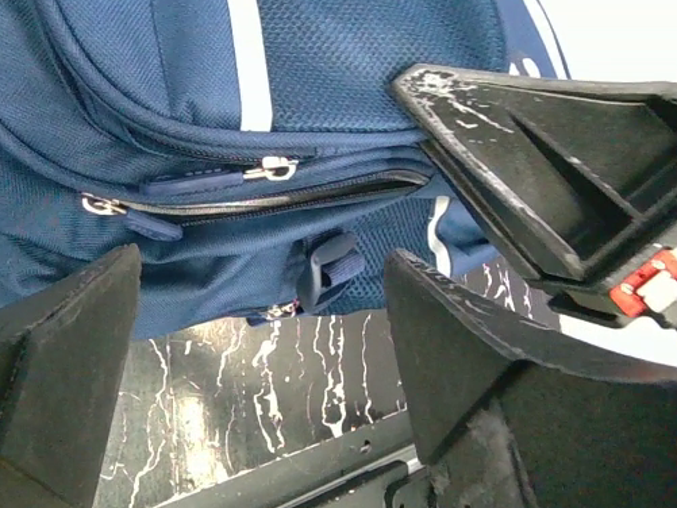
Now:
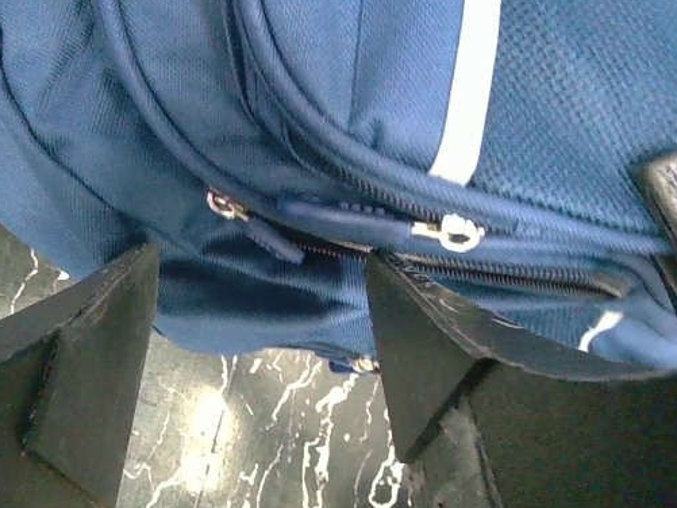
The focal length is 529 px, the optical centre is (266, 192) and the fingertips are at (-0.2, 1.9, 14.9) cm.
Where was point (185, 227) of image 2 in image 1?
[74, 236]
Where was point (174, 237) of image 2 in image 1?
[67, 249]
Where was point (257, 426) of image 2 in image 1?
[206, 396]
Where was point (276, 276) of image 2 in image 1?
[165, 257]
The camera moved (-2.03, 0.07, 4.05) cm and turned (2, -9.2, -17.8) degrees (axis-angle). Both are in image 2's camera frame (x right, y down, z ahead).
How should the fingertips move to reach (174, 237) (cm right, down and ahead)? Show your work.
In image 1: (67, 249)
Lens distortion: too large to triangulate
Depth by eye ~ 15.2 cm
Right of the camera = (x - centre x) * depth / focal length = (174 - 266) * 15.2 / 529 = -2.6 cm
Down from the camera = (y - centre y) * depth / focal length = (237 - 192) * 15.2 / 529 = 1.3 cm
Offset = (right, down, depth) - fingertips = (-2.6, 1.3, 15.2) - (-0.2, 1.9, 14.9) = (-2.4, -0.6, 0.3) cm
Between the fingers? maybe
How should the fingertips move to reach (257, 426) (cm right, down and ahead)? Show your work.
In image 1: (206, 396)
Lens distortion: small
Corrected for the turn = (206, 396) rotated by (-2, 9.2, 17.8) degrees = (227, 399)
Disparity in x = 227 - 257 = -30 px
Pixels from centre = 227 - 266 = -39 px
Depth = (focal length * move right - pixels from centre * move ahead) / disparity = (529 * (-2.03) - (-39) * 4.05) / (-30) = (-1073.87 - (-157.95)) / (-30) = -915.92 / (-30) = 30.5 cm
Right of the camera = (x - centre x) * depth / focal length = (257 - 266) * 30.5 / 529 = -0.5 cm
Down from the camera = (y - centre y) * depth / focal length = (426 - 192) * 30.5 / 529 = 13.5 cm
Offset = (right, down, depth) - fingertips = (-0.5, 13.5, 30.5) - (-0.2, 1.9, 14.9) = (-0.3, 11.6, 15.6) cm
Between the fingers? no
